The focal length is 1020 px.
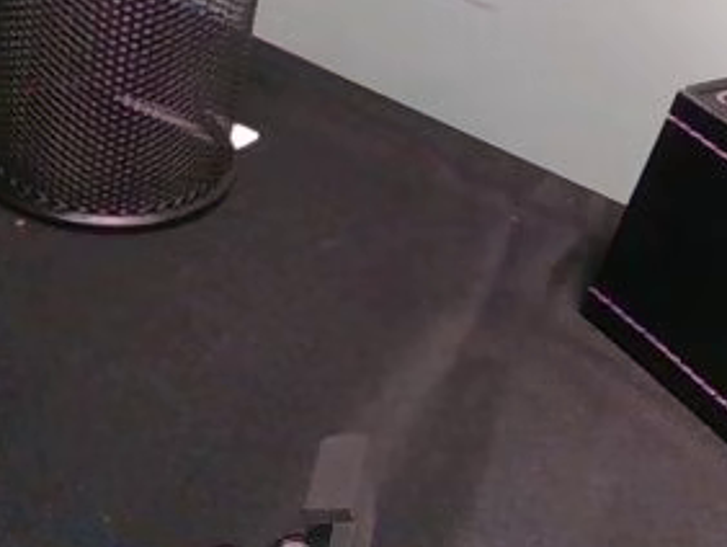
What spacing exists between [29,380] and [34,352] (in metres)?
0.01

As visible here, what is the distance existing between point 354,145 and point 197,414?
16.2 cm

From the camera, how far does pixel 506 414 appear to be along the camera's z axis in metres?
0.32

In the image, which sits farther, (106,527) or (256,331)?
(256,331)

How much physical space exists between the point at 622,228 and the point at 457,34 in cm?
41.2

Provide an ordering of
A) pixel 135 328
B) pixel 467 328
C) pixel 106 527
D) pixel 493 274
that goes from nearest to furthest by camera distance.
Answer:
1. pixel 106 527
2. pixel 135 328
3. pixel 467 328
4. pixel 493 274

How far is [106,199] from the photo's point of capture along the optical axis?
0.34 metres

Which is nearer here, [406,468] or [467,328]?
[406,468]

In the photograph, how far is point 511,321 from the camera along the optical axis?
0.35m

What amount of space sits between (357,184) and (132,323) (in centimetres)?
11.6

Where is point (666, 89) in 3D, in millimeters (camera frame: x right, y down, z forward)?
(206, -125, 665)

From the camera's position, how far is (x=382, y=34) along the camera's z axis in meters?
0.75

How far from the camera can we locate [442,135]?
442 millimetres

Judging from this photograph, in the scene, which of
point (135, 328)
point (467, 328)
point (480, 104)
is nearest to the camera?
point (135, 328)

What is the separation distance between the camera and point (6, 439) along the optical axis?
270mm

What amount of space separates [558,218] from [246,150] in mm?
127

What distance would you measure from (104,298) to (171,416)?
50mm

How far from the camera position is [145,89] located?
0.31m

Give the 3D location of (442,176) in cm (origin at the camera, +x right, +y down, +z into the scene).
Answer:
(3.2, -4.0, 41.5)

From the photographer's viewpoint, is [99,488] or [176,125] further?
[176,125]

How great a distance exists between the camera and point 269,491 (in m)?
0.27

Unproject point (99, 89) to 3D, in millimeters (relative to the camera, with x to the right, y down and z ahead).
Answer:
(-78, -55, 309)

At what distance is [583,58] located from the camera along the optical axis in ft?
2.24
